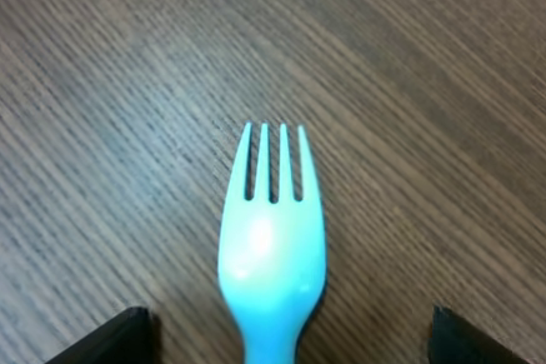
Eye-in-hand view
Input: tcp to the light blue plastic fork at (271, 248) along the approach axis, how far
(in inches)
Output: roughly 0.5 in
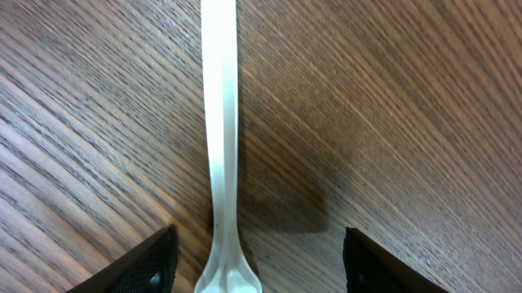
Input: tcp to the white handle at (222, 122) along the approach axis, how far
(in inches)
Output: roughly 0.6 in
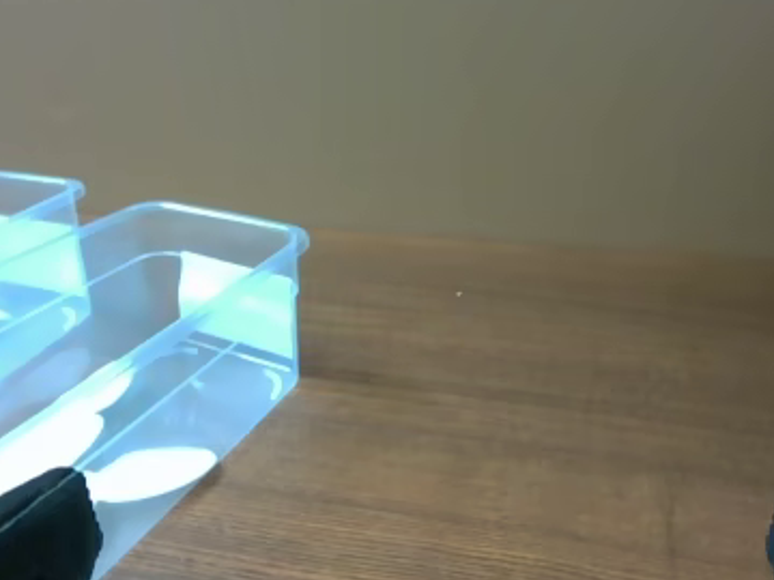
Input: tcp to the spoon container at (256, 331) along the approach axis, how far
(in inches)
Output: roughly 10.4 in
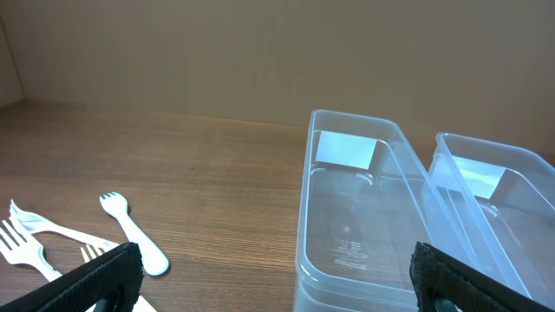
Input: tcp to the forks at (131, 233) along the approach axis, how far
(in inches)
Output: roughly 6.7 in
